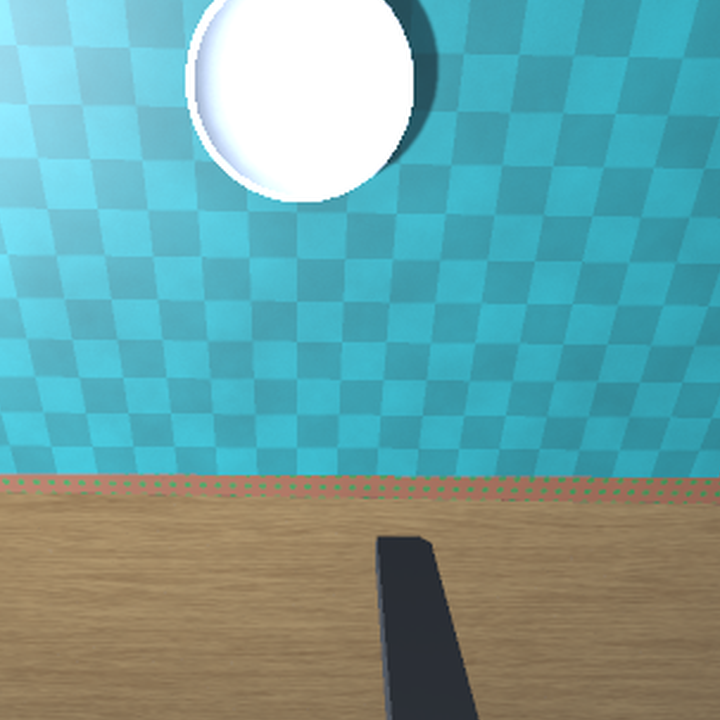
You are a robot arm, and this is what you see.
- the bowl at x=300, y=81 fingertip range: 0.280 m
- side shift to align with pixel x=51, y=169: 0.101 m left
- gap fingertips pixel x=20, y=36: 0.300 m
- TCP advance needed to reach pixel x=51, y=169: 0.281 m
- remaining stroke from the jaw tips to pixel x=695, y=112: 0.286 m
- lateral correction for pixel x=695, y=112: right
